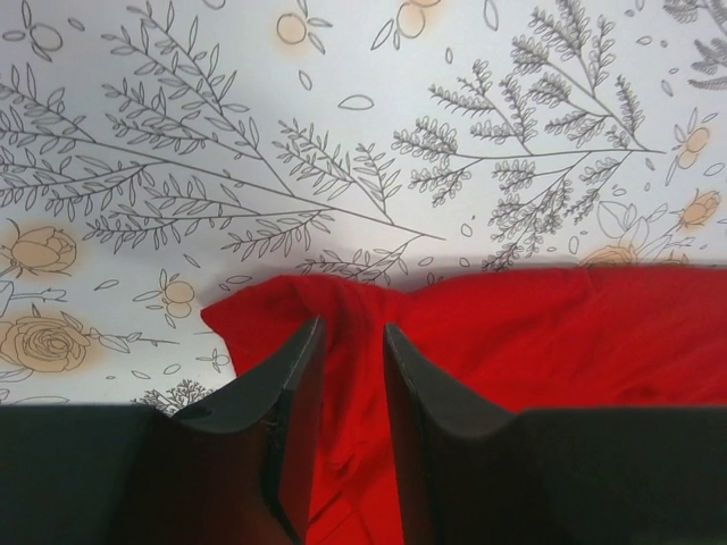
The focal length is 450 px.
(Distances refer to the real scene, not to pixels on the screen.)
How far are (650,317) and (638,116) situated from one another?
0.110 m

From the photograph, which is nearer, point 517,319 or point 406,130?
point 406,130

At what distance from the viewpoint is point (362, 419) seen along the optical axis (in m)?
0.206

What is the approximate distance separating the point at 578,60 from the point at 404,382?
136 millimetres

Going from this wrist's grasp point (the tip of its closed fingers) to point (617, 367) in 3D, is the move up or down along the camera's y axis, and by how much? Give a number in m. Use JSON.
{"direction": "down", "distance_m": 0.032}

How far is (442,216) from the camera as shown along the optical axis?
0.575 ft

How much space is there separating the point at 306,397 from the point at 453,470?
0.193 feet

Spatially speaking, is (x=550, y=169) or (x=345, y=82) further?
(x=550, y=169)

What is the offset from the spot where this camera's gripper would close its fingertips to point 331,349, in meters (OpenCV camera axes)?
(-0.008, 0.011, 0.031)

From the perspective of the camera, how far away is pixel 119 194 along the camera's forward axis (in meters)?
0.141

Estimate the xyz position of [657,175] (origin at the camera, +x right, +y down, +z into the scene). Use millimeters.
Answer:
(131, -44, 191)

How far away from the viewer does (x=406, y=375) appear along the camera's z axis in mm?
94

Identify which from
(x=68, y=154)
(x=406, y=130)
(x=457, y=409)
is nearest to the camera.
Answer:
(x=457, y=409)

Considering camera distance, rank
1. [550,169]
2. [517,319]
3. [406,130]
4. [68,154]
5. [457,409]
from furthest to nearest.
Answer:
[517,319] → [550,169] → [406,130] → [68,154] → [457,409]

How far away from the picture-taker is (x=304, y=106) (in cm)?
14.1

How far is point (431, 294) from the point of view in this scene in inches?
7.31

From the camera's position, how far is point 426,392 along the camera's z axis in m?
0.086

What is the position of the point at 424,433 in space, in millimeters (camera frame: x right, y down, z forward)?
(10, 22, 64)

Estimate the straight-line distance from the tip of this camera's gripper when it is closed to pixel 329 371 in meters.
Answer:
0.045

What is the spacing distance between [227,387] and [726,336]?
29.8 cm

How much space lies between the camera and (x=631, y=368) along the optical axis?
249 mm

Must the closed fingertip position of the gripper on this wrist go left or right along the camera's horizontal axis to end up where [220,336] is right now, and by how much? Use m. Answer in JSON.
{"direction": "left", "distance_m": 0.051}

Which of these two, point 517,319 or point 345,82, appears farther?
point 517,319

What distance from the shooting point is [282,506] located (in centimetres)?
7.3

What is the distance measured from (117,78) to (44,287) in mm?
76

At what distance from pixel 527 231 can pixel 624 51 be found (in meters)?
0.073

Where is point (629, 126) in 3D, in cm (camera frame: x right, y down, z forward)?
(10.9, -6.0, 17.5)
